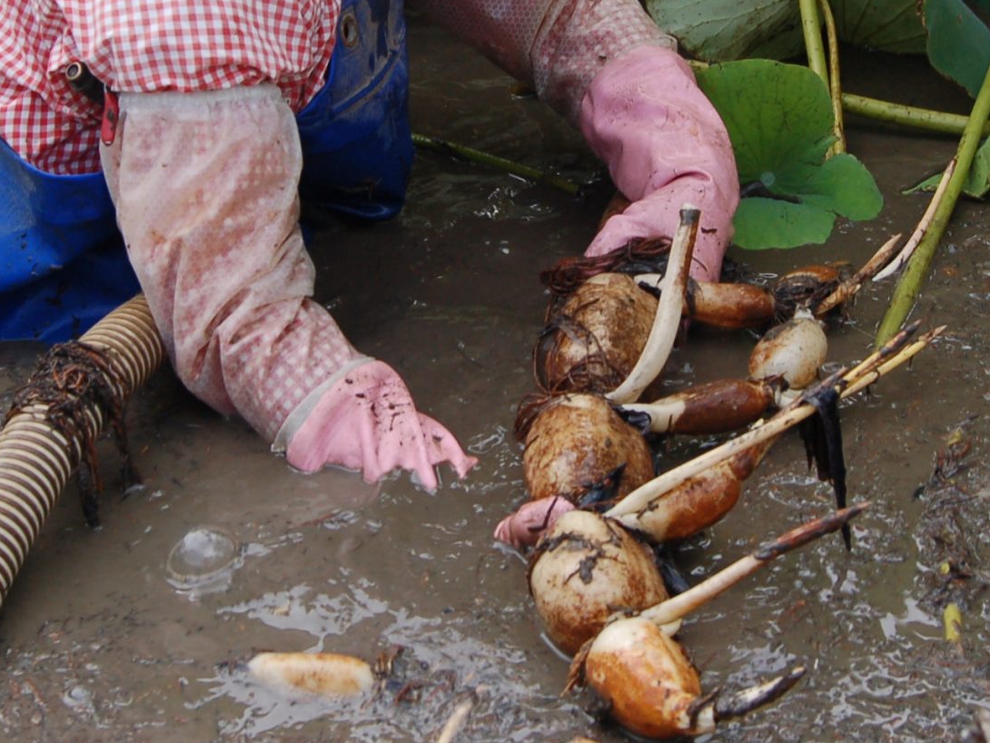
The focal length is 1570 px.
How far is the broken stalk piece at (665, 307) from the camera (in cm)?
160.8
